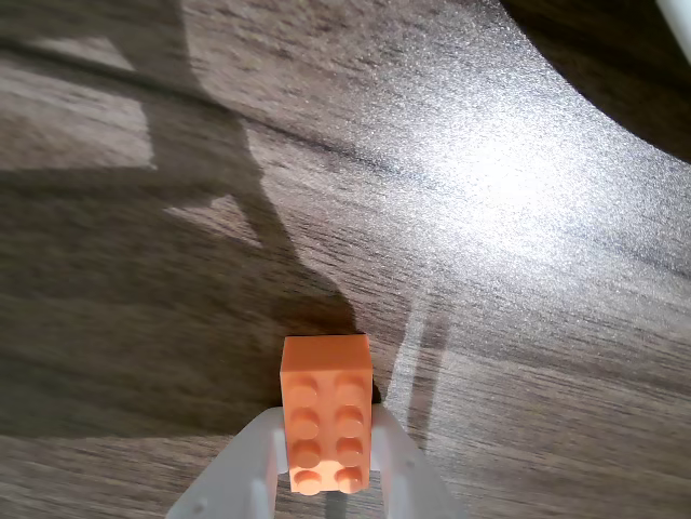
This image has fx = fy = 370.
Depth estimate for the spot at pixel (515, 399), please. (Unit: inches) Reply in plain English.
The depth is 3.1 inches.

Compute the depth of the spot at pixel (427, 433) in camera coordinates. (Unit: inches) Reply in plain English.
That's 3.3 inches.

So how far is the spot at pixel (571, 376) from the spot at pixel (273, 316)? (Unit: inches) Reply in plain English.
That's roughly 2.4 inches.

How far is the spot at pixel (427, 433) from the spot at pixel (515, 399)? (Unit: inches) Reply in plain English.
Approximately 0.8 inches.

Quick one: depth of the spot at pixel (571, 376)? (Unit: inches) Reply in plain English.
Estimated at 3.0 inches.

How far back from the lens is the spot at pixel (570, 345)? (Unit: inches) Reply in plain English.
I'd say 2.9 inches.

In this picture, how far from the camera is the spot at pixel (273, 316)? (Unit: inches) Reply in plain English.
Looks like 2.7 inches.

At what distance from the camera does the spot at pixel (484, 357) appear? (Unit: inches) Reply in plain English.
I'd estimate 2.9 inches.

